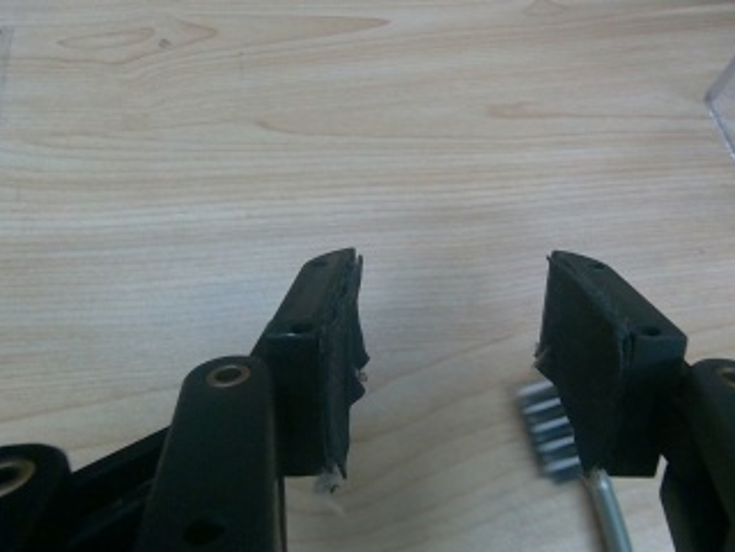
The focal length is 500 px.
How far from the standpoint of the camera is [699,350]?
160mm

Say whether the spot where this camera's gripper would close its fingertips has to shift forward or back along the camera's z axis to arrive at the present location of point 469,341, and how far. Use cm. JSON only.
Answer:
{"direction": "forward", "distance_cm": 5.0}

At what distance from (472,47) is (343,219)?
101mm

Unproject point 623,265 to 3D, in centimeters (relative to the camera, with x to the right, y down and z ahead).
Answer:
(9.2, -0.4, 17.2)

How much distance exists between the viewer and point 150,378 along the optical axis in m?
0.156

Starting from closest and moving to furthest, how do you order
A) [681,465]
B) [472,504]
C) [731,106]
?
[681,465], [472,504], [731,106]

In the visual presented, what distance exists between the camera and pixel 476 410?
0.152 m

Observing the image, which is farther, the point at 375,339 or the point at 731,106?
the point at 731,106

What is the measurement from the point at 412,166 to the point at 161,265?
95 millimetres

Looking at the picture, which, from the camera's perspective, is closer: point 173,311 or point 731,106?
point 173,311

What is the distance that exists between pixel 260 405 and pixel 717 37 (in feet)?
0.865

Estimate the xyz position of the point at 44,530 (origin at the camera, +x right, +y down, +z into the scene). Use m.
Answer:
(-0.033, 0.026, 0.054)

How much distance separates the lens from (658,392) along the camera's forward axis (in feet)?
0.237

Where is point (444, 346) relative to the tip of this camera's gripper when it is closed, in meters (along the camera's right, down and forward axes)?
(0.006, 0.016, 0.049)

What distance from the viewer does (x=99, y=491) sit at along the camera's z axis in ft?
0.215

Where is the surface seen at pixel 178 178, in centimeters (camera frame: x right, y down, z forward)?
(-6.8, -3.5, 18.4)

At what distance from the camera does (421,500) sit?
14.3cm

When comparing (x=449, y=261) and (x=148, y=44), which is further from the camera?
(x=148, y=44)

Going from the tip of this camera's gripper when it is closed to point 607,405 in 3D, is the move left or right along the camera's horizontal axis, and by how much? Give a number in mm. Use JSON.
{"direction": "right", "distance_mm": 19}

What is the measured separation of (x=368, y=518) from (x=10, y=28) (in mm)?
232

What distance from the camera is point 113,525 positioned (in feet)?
0.206

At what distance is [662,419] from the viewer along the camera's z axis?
7.3cm

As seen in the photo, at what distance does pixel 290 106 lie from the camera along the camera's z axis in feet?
0.647

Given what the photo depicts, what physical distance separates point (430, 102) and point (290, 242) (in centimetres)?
8.2

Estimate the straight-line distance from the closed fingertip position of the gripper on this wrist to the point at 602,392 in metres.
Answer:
0.040

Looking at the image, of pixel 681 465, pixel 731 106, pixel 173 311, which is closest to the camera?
pixel 681 465

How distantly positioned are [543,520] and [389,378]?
2.39 inches
